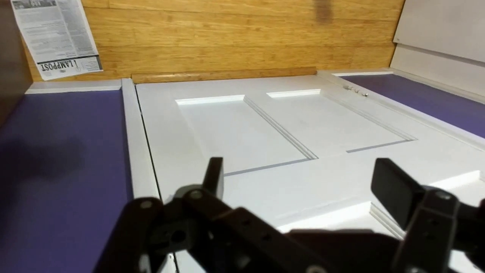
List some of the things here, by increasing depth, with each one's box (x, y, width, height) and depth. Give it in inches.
white panel door: [136, 76, 349, 160]; 30.3 in
brown wooden furniture: [0, 0, 32, 126]; 35.2 in
newspaper: [11, 0, 91, 80]; 39.5 in

